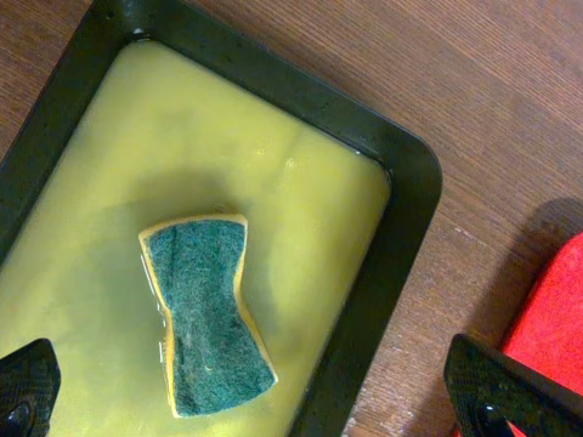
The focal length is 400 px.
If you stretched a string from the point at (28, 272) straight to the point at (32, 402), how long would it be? 5.1 inches
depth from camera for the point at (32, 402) 3.1 inches
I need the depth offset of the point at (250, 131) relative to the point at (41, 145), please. 1.9 inches
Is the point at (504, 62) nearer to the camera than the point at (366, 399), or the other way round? the point at (366, 399)
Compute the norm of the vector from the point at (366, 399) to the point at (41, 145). 8.8 inches
